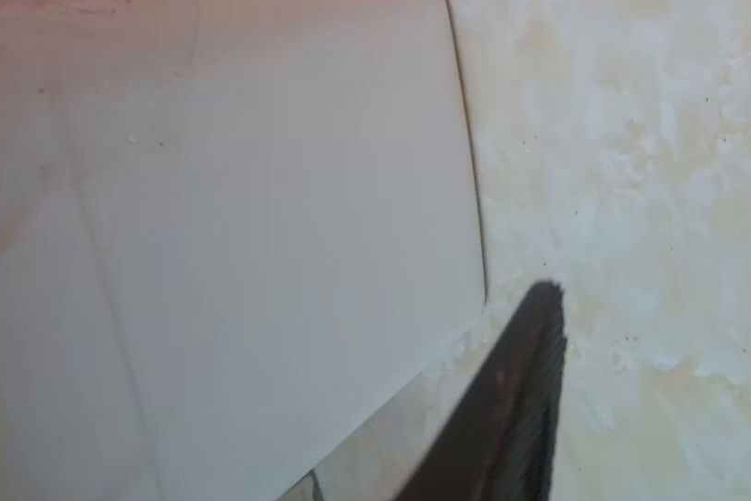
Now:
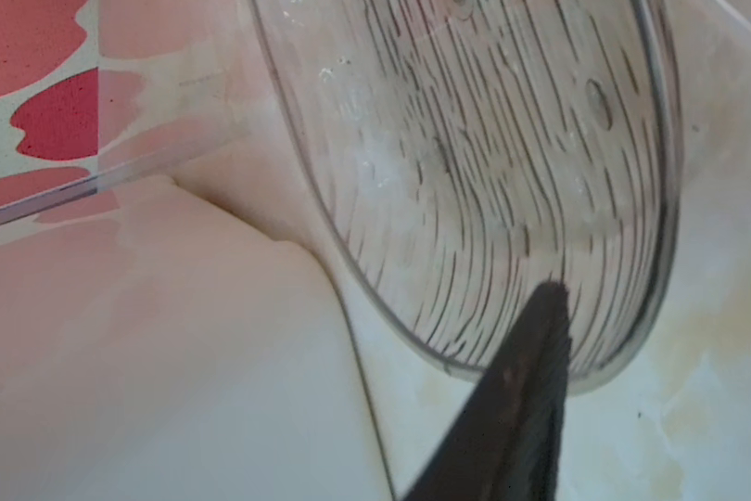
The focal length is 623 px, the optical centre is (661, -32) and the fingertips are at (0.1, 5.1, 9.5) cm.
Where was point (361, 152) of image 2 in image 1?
out of view
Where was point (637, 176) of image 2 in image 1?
out of view
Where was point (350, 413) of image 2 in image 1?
[446, 73]
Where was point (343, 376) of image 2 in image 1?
[438, 44]
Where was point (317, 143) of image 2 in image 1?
out of view
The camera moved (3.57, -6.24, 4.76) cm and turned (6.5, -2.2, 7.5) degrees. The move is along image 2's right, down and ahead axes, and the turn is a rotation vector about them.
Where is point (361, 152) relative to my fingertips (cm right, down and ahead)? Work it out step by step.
Match in image 1: out of view, so can't triangulate
Depth: about 18.5 cm
Right of the camera: about -8.9 cm
Down from the camera: about 5.1 cm
From the fingertips = (right, down, depth) - fingertips = (-8.9, 5.1, 18.5) - (0.1, 5.1, 9.5) = (-9.0, 0.0, 9.0) cm
If I closed now, would that point be between the fingertips? no
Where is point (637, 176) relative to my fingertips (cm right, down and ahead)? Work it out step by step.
Match in image 1: out of view, so can't triangulate
Depth: about 11.4 cm
Right of the camera: about -0.4 cm
Down from the camera: about 3.6 cm
From the fingertips = (right, down, depth) - fingertips = (-0.4, 3.6, 11.4) - (0.1, 5.1, 9.5) = (-0.5, -1.5, 1.9) cm
If I closed now, would that point be between the fingertips? no
